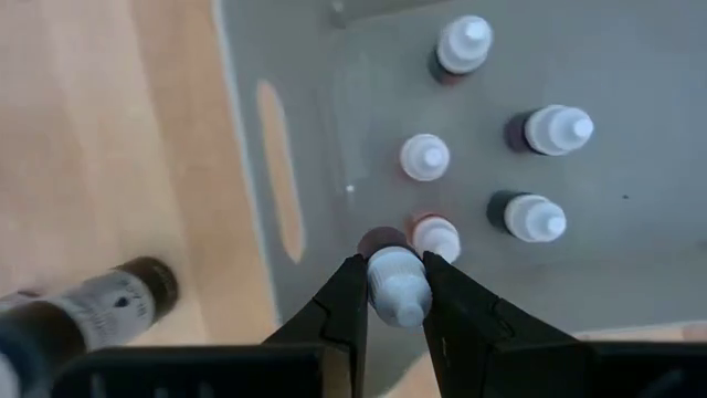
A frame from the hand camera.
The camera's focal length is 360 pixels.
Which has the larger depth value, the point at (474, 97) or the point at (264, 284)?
the point at (264, 284)
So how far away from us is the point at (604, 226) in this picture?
0.159 m
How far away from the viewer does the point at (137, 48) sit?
0.176 m
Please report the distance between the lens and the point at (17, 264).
0.200 m
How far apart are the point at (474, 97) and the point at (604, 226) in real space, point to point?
0.082 m
